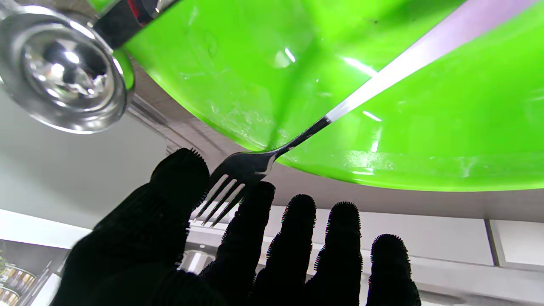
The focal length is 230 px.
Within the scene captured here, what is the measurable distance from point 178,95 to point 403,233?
33.4 centimetres

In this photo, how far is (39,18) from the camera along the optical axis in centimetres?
5.2

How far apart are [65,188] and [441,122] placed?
190mm

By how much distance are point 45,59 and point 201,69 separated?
0.042 m

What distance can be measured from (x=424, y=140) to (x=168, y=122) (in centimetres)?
20.1

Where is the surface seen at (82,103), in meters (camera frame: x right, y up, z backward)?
(-0.053, 0.017, -0.066)

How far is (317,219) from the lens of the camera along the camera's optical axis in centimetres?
37.5

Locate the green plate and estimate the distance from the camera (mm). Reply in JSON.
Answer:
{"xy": [334, 74], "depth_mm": 105}

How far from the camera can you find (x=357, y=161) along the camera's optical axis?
4.53 inches

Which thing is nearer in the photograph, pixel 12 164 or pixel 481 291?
pixel 12 164

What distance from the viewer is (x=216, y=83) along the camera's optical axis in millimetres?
88

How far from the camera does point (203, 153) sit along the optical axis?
0.893 ft

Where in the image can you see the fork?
(238, 178)

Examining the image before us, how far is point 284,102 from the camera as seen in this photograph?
106mm

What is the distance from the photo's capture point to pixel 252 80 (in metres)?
0.096

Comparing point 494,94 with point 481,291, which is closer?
point 494,94

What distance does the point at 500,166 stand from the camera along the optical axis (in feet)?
0.308

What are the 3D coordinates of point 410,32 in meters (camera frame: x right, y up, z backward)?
(0.057, 0.051, -0.090)

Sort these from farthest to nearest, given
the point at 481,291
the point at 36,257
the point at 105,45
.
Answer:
the point at 36,257 → the point at 481,291 → the point at 105,45
